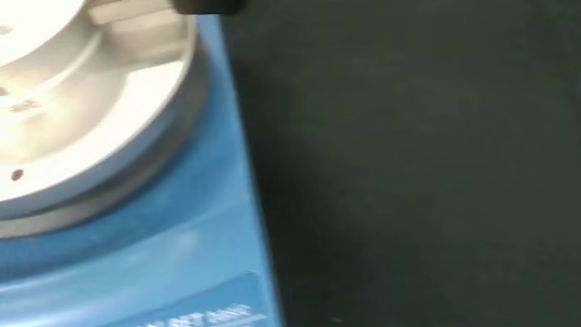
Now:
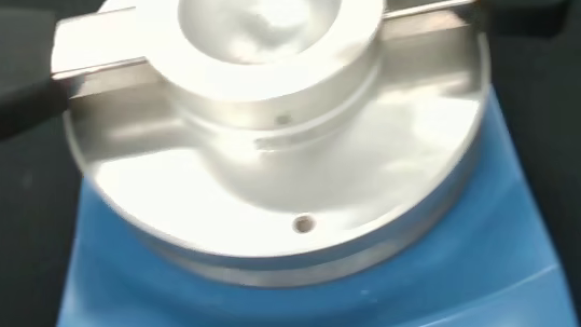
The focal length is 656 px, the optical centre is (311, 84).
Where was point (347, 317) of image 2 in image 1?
[73, 255]
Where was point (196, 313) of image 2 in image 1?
out of view
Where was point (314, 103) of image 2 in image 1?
[26, 74]
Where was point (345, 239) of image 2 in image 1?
[52, 182]
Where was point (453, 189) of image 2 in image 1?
[166, 142]
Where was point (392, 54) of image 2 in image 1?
[112, 36]
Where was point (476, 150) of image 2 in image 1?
[194, 111]
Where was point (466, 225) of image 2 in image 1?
[186, 173]
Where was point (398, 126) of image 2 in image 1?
[112, 93]
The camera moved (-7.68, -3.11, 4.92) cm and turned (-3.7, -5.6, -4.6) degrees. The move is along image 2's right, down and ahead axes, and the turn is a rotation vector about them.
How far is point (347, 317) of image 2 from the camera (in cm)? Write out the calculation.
Match in image 1: (73, 255)
Lens distortion: small
Without the rotation = (73, 255) rotated by (3.7, 5.6, 4.6) degrees = (135, 190)
Parallax in x = 135 - 347 = -212 px
Pixels from centre = 135 - 311 = -176 px
Depth = (focal length * move right - pixels from centre * move ahead) / parallax = (656 * (-7.68) - (-176) * 4.92) / (-212) = (-5038.08 - (-865.92)) / (-212) = -4172.16 / (-212) = 19.7 cm
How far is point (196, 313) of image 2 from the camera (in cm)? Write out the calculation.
Match in image 1: out of view, so can't triangulate
Depth by eye ≈ 20.8 cm
